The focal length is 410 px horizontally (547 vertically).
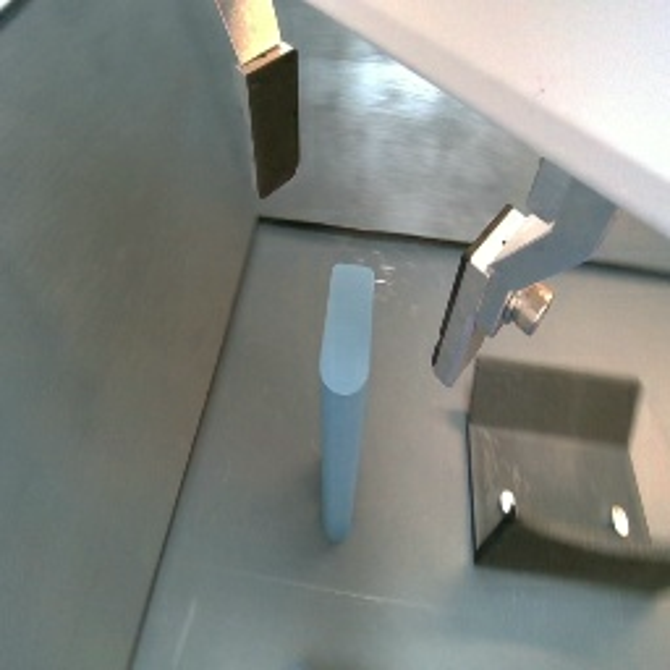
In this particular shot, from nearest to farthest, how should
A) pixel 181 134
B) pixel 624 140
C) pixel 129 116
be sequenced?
pixel 624 140 → pixel 129 116 → pixel 181 134

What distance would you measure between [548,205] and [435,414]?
246 mm

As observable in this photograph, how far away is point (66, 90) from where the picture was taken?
0.290 metres

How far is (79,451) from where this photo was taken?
0.809 feet

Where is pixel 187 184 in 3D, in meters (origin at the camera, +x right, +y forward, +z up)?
(-0.121, 0.354, 0.100)

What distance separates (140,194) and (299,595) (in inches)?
9.87

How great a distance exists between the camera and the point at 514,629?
25.8cm

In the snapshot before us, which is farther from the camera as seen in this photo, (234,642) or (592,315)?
(592,315)

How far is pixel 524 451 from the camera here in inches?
11.98

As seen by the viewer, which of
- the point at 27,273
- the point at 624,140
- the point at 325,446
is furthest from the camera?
the point at 27,273

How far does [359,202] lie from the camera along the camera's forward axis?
403 mm

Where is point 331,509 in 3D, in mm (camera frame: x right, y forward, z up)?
(2, 246, -77)

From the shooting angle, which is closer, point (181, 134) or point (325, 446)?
point (325, 446)

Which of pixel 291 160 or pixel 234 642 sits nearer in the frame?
pixel 291 160

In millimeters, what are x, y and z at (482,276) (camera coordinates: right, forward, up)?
(41, 107, 12)

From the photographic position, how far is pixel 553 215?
91 mm

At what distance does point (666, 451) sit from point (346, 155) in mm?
325

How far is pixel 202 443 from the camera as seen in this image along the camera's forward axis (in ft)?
1.030

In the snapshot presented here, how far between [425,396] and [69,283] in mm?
264

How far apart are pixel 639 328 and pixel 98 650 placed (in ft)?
1.495

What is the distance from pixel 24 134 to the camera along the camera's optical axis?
0.262 meters

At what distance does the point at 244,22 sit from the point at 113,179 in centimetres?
21.1

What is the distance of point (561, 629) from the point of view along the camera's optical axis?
25.8 cm
